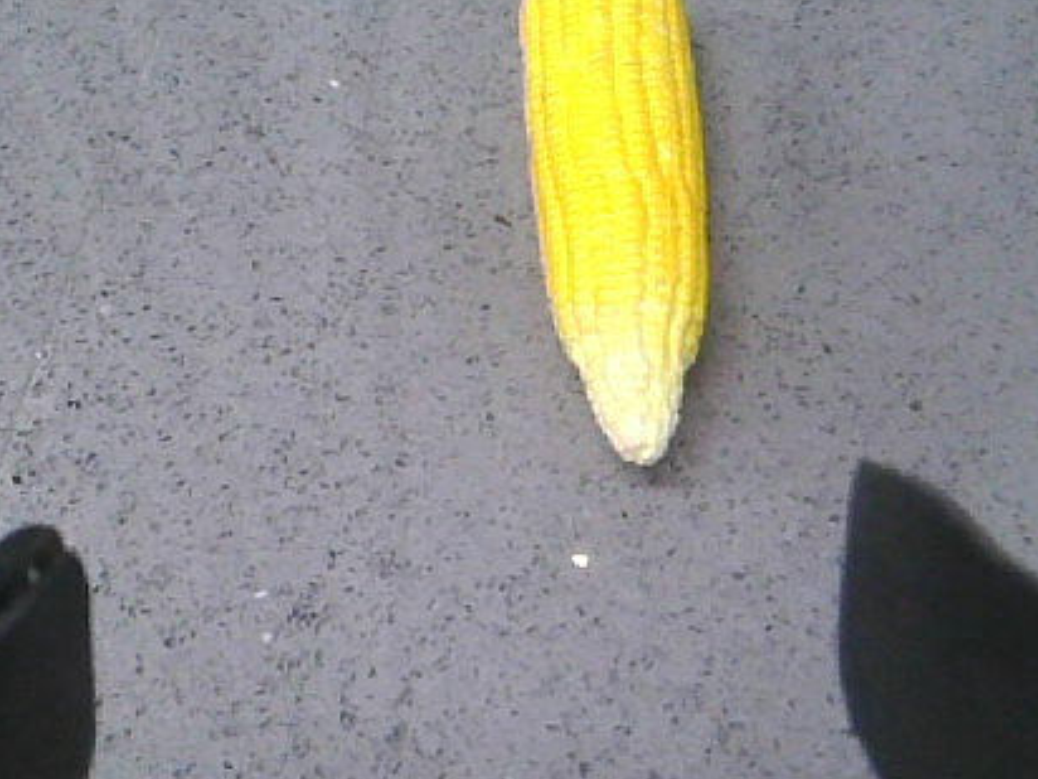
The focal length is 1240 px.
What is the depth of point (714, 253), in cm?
36.5
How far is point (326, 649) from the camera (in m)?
0.287
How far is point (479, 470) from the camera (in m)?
0.317
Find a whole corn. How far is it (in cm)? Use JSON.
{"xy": [615, 172], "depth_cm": 32.6}
